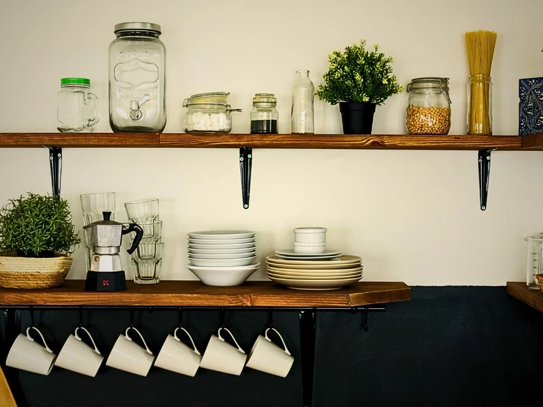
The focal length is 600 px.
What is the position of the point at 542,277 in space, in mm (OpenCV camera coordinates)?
(872, 239, 1928)

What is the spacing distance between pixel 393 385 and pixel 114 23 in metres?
1.69

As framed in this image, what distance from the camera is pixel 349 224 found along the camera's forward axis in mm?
2225

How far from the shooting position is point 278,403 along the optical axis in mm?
2187

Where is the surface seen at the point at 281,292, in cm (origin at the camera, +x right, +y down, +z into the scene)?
(3, 29, 195)

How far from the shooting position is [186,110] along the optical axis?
2162 mm

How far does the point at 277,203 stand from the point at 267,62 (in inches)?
20.6

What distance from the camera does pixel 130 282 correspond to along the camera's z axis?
214 cm

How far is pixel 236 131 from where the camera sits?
2.22 metres

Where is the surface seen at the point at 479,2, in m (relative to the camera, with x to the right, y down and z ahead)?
(0.77, -0.74, 2.21)

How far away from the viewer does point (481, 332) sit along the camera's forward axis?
220 centimetres

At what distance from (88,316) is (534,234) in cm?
167

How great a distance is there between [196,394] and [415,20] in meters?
1.59

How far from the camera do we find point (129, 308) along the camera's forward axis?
217cm

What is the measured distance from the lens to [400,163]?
2.22 metres

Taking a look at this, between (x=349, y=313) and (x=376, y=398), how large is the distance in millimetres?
327

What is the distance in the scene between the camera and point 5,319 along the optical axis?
2.16 metres

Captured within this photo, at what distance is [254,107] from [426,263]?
2.80 feet
